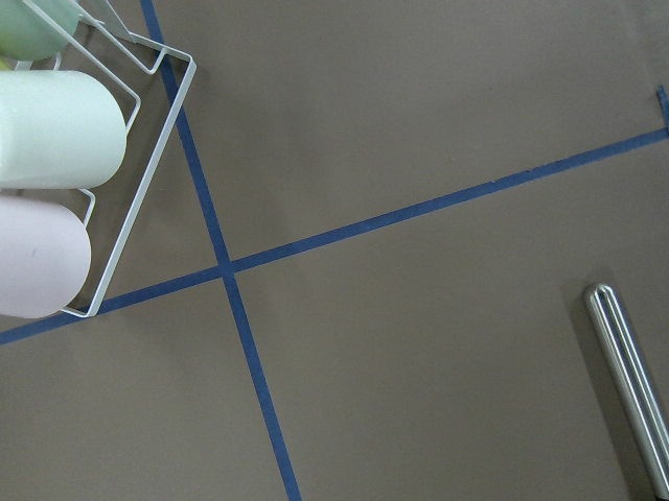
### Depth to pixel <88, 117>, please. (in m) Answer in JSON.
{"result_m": 0.291}

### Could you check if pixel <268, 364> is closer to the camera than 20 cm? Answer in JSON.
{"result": false}

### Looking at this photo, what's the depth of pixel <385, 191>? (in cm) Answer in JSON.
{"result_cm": 40.5}

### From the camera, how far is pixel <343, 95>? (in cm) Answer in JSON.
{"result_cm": 40.9}

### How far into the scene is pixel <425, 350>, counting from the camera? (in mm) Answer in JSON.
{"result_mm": 396}

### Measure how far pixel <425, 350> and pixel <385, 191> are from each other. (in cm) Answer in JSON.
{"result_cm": 13.5}

